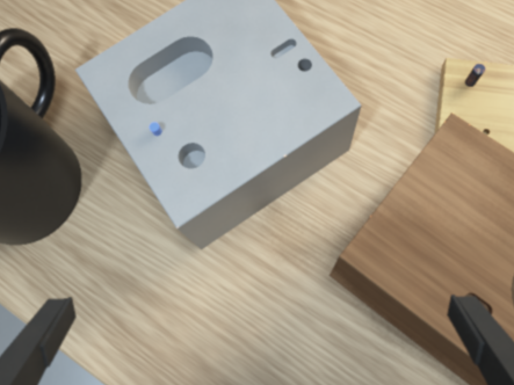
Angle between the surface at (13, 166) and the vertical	1°
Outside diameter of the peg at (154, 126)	0.005 m
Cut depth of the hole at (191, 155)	0.012 m
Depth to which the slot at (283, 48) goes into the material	0.006 m
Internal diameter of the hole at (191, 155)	0.015 m
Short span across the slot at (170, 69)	0.028 m
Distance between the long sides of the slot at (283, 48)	0.006 m
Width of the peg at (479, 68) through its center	0.007 m
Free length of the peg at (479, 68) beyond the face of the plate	0.017 m
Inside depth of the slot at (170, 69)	0.015 m
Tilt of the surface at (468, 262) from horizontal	0°
